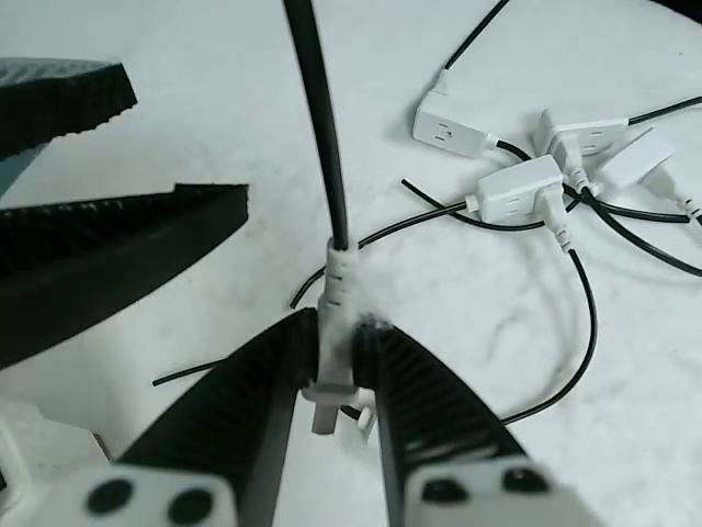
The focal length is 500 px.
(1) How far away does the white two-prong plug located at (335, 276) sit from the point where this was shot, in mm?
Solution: Roughly 126 millimeters
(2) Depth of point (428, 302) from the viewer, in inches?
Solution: Roughly 11.6 inches
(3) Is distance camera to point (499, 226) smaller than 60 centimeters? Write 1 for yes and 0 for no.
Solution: 1
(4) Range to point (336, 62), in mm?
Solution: Roughly 403 millimeters
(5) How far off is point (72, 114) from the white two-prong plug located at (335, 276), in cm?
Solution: Roughly 7.8 centimeters
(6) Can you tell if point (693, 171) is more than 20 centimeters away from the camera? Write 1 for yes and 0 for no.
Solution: 1
